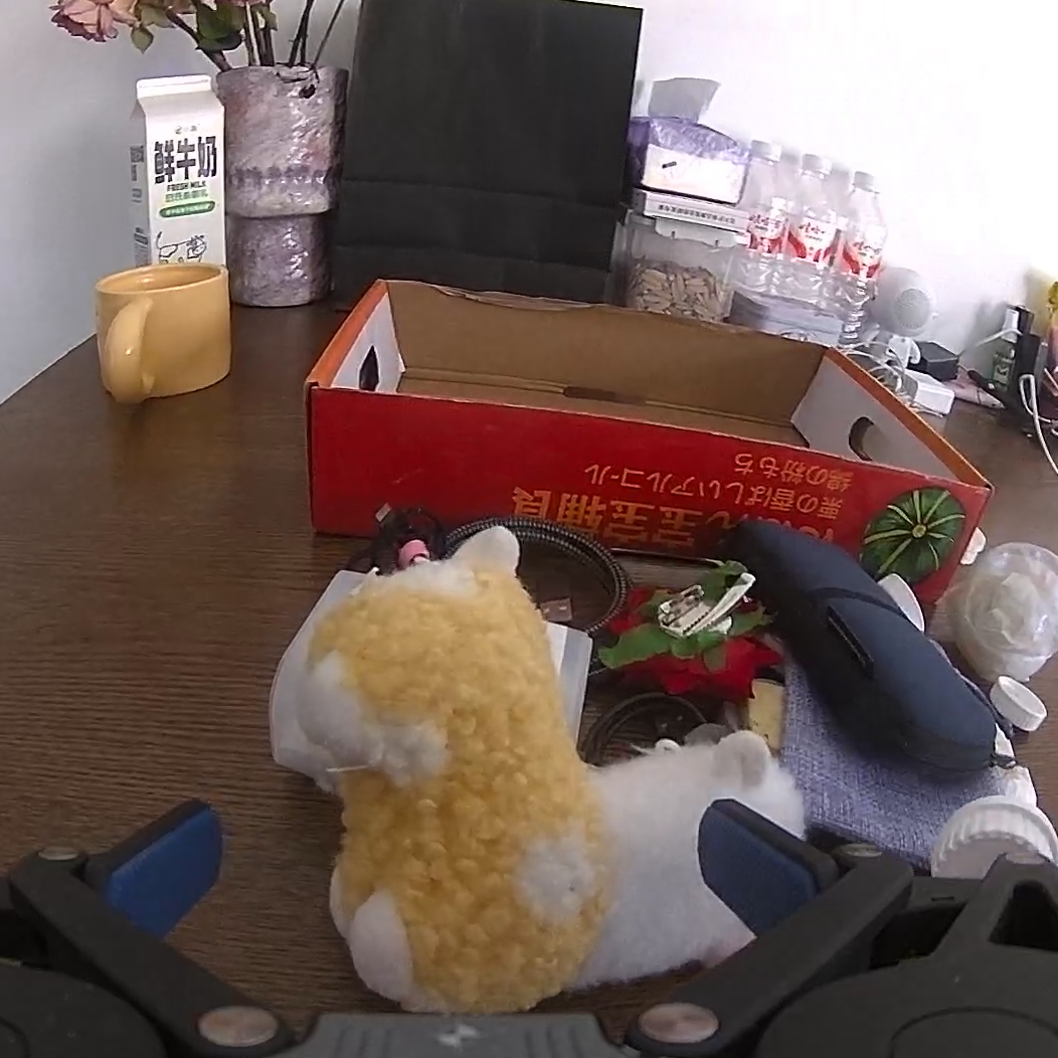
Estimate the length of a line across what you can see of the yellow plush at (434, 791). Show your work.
True size ≈ 5.2 cm
Edges: (344, 819), (574, 748)
Apparent size = √((574 − 344)² + (819 − 748)²) = 241 px
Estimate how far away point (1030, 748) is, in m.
0.260
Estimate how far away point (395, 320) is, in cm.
48.8
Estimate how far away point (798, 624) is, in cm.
25.0
